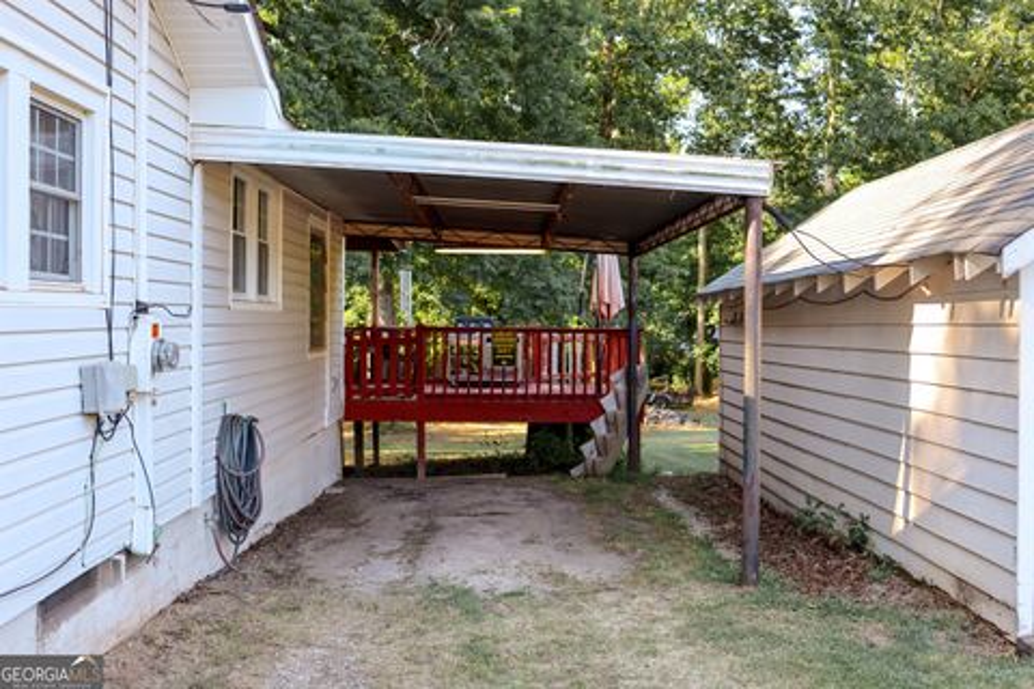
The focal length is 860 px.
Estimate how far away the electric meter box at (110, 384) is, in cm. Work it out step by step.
Edges: (79, 386), (135, 386)
Physical span ≈ 26.3 cm
Span in the image = 135 - 79 = 56 px
Distance from the camera = focal length * physical span / span in the image = 860 * 26.3 / 56 = 403.9 cm
